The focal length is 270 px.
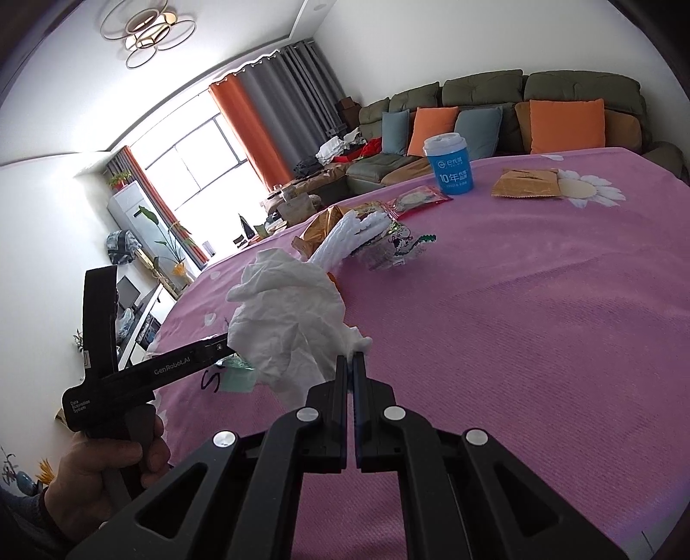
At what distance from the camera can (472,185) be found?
1.008 ft

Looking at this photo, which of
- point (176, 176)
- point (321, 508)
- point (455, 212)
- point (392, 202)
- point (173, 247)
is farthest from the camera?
point (176, 176)

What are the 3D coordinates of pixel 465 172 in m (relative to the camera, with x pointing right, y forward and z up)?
(0.153, 0.291, 0.164)

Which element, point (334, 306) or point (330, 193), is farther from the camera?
point (330, 193)

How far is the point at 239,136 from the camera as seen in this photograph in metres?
2.952

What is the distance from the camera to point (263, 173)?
3.346 metres

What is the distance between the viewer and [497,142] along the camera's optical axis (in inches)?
42.65

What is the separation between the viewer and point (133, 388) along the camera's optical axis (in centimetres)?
12.0

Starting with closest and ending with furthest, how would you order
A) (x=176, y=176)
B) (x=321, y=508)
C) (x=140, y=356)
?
1. (x=321, y=508)
2. (x=140, y=356)
3. (x=176, y=176)

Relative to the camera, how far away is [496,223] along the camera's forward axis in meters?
0.228

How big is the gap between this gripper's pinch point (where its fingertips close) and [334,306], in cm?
3.4

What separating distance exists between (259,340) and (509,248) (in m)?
0.207

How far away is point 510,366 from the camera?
0.422 ft

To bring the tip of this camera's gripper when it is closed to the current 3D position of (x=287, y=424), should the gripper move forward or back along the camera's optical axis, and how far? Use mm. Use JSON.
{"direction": "back", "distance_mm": 58}

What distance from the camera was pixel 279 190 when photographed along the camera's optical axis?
275.2cm

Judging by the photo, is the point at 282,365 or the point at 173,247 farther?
the point at 173,247

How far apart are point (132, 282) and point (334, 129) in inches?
129.35

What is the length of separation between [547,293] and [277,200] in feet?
8.348

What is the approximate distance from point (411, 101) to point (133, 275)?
3567mm

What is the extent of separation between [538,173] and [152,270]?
11.946 feet

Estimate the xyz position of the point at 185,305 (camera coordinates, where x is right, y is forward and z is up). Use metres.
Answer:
(-0.304, 0.433, -0.012)

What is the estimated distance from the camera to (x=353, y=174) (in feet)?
6.914

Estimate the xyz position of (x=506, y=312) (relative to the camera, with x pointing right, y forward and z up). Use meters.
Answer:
(0.107, 0.155, -0.009)

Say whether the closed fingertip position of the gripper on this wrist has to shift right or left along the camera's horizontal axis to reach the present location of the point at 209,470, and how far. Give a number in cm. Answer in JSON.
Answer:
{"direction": "left", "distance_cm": 3.7}

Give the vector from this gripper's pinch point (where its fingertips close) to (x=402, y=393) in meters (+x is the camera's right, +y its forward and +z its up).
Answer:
(0.032, 0.021, -0.020)

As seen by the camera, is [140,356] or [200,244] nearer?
[140,356]

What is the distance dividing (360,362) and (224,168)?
4.567 meters
